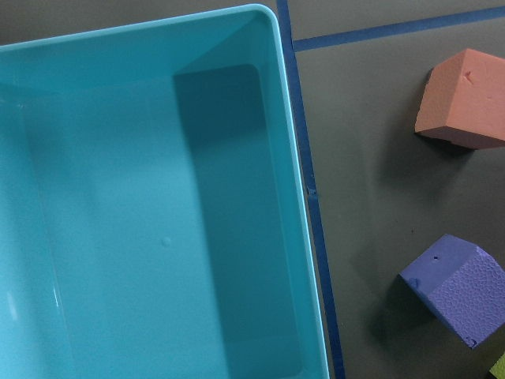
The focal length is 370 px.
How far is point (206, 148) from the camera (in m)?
0.340
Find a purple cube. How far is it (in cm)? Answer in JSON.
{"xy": [454, 276], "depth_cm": 29.6}
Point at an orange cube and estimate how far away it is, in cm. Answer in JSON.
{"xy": [461, 112], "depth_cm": 28.4}
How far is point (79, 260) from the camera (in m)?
0.349
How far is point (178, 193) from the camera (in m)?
0.344
